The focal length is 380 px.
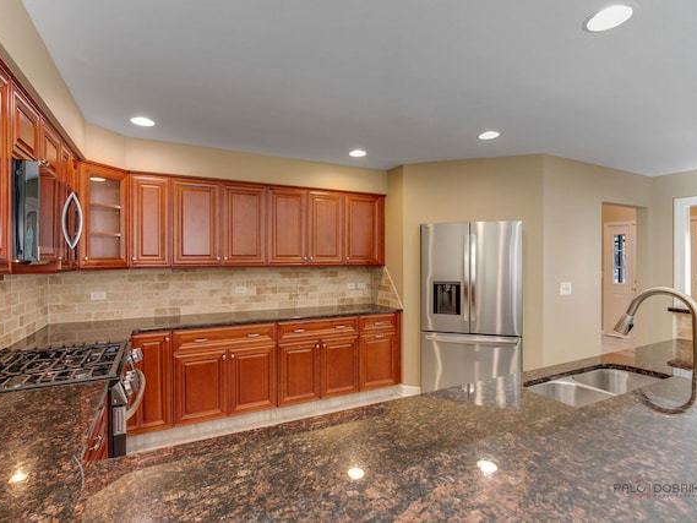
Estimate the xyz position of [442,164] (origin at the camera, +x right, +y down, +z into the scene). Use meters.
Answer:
(0.99, -1.01, 4.05)

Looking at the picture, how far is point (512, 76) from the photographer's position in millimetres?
2239

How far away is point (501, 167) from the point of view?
3.88m

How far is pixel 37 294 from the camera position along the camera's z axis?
279 cm

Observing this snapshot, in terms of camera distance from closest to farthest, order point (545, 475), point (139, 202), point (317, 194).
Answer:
point (545, 475)
point (139, 202)
point (317, 194)

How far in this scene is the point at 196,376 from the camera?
3.08 metres

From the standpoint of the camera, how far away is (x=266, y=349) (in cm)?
338

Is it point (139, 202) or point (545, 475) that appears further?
point (139, 202)

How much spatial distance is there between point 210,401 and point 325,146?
7.98ft

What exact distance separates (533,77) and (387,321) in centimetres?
257

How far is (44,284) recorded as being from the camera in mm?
2981

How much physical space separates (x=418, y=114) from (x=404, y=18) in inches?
44.3

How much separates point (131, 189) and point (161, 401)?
5.75 ft

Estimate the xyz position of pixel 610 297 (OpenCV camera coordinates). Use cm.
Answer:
(459, 62, 684)

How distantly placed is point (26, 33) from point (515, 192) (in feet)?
12.4

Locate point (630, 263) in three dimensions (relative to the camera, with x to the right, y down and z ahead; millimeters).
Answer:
(4764, 44, 6612)

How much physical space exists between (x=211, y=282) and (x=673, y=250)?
544 centimetres

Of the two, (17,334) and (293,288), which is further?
(293,288)

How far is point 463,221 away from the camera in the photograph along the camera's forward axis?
3.99 metres

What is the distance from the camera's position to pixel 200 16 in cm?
168

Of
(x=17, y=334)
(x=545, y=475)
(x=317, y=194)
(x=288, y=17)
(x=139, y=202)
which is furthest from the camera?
(x=317, y=194)

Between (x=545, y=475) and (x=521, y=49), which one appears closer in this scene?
(x=545, y=475)

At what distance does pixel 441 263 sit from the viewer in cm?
390
